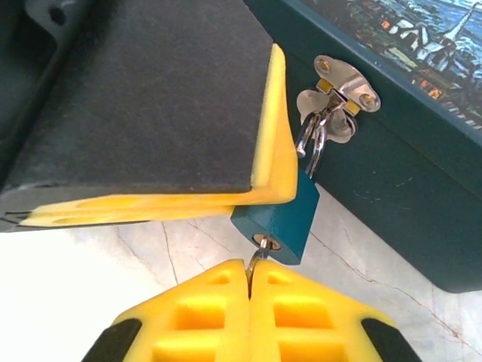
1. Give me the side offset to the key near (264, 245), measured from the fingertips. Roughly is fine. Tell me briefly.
The TCP must translate sideways to align with the key near (264, 245), by 4 mm right.
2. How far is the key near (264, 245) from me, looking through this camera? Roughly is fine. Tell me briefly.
From where the picture was taken, the key near (264, 245) is about 96 mm away.
